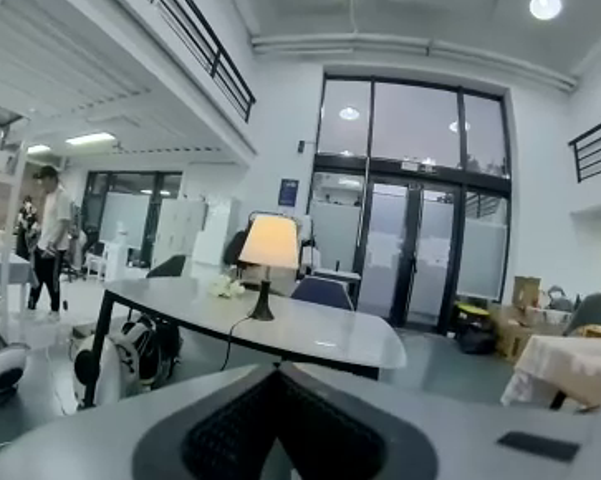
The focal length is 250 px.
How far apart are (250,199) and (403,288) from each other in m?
2.871

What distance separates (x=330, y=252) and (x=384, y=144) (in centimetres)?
206.6

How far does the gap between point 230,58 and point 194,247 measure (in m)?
2.954

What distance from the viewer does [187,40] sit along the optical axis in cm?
230.2

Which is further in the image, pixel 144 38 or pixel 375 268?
pixel 375 268

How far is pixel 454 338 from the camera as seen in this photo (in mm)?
3549

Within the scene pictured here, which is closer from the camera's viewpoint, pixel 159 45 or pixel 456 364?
pixel 159 45

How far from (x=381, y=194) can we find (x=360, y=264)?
1.198 meters

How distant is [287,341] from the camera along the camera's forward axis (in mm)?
682

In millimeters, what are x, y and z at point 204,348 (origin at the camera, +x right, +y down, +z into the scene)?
(-830, 965, 2002)

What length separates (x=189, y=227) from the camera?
378.0 cm

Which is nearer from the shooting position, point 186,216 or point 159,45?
point 159,45

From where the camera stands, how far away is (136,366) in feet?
3.447

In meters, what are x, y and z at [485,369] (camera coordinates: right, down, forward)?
(2.124, 1.443, 2.357)

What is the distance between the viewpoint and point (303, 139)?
160.84 inches

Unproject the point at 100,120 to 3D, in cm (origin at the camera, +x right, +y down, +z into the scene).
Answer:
(-278.3, -173.2, 268.9)

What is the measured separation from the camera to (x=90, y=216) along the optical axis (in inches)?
190.64

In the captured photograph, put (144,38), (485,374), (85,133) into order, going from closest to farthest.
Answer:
1. (144,38)
2. (485,374)
3. (85,133)

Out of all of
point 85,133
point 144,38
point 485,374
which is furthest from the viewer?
point 85,133

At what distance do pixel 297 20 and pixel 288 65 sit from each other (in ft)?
3.113

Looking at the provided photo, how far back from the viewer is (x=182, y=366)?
1609 mm

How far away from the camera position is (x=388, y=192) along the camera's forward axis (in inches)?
159.89

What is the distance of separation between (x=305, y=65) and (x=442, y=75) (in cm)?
251.6
